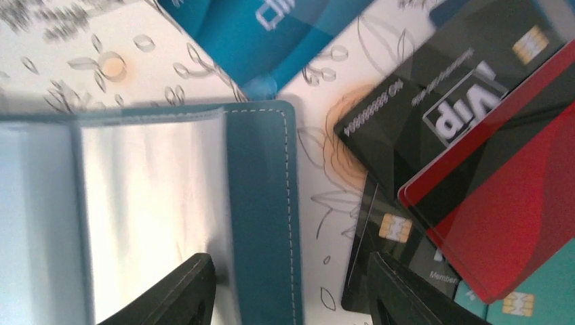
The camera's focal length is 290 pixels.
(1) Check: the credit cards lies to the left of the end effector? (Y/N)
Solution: N.
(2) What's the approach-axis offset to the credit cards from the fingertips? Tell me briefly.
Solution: Roughly 1.3 inches.
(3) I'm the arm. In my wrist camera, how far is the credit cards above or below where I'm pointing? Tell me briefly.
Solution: Looks like 1.8 inches up.
